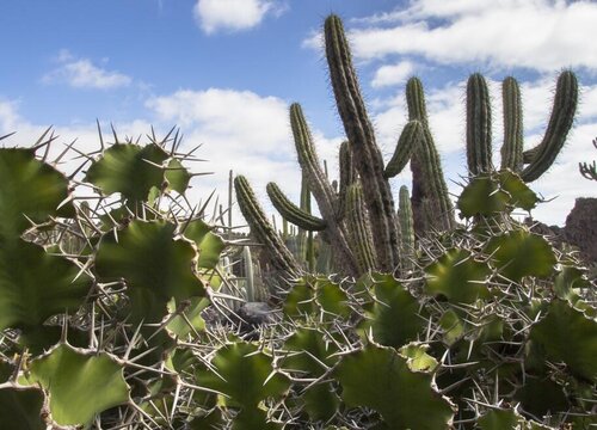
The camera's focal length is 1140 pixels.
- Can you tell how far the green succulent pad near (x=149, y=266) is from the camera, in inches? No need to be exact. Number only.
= 52
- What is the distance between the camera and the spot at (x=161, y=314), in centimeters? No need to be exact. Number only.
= 134
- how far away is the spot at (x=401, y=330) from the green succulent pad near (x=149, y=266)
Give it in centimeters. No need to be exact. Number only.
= 35
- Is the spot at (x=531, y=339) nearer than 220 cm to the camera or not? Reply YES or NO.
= YES
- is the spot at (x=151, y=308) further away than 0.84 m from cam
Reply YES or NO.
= YES
